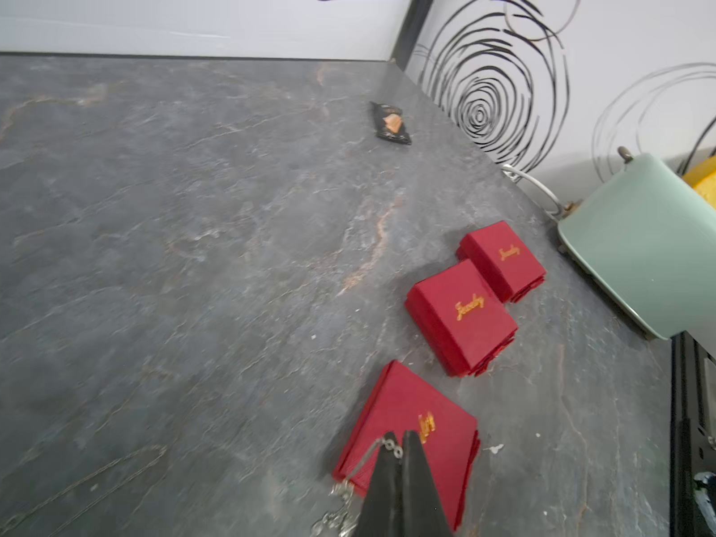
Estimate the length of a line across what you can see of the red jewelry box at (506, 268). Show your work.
Actual size ≈ 9.0 cm
Opposite edges: (474, 231), (527, 293)
Size in pixels = √((527 - 474)² + (293 - 231)²) = 82 px
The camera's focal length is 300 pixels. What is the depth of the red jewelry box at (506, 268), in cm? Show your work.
Distance from the camera = focal length · actual size / size in pixels = 300 · 9.0 / 82 = 32.9 cm
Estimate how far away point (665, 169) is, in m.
0.389
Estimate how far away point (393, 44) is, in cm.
62.0
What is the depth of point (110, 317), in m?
0.194
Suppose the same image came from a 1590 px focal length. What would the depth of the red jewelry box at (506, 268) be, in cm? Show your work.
Distance from the camera = focal length · actual size / size in pixels = 1590 · 9.0 / 82 = 174.5 cm
